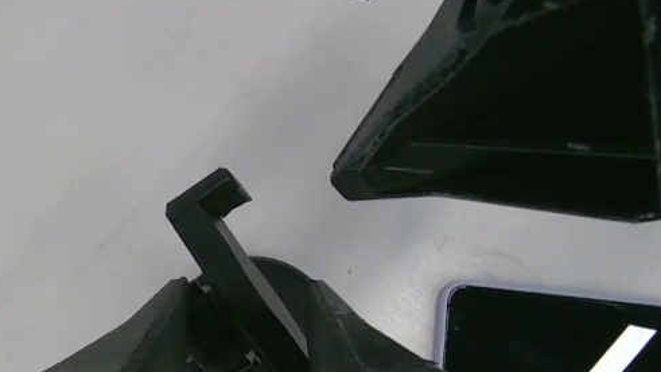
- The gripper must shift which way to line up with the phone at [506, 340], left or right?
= right
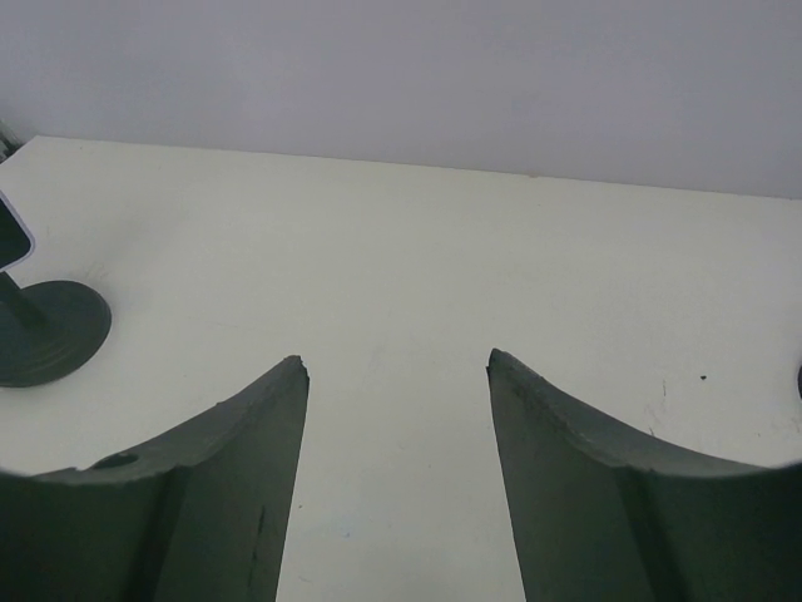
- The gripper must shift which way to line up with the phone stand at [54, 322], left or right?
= left
